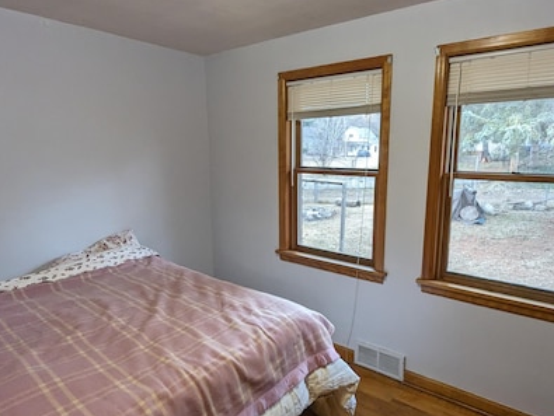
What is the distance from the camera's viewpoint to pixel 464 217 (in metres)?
2.01

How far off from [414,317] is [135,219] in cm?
219

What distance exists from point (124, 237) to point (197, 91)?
1359 millimetres

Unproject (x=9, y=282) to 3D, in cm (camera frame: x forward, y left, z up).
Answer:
(220, 150, -43)

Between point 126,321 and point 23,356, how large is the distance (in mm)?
391

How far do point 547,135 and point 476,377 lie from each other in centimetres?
138

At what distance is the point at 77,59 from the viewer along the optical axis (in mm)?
2565

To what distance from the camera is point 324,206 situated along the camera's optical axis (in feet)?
8.81

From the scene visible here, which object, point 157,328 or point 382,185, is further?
point 382,185

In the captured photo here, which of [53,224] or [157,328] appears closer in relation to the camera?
[157,328]

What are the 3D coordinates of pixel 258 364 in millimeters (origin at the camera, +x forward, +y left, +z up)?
(1513, 68, -659)

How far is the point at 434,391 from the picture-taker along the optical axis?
6.95 ft

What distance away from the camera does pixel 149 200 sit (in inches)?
119

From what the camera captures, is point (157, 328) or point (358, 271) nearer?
point (157, 328)

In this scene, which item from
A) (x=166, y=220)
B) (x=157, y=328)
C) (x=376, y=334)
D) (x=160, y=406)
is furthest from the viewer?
(x=166, y=220)

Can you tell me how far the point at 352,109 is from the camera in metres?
2.34

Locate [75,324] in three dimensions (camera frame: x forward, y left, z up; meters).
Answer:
(1.73, 0.91, -0.53)

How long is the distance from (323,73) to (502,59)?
107cm

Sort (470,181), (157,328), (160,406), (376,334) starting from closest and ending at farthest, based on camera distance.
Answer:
(160,406), (157,328), (470,181), (376,334)

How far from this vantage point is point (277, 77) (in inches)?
106

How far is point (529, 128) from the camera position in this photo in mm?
1756

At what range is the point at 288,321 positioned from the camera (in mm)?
1739

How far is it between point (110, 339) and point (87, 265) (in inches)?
39.9
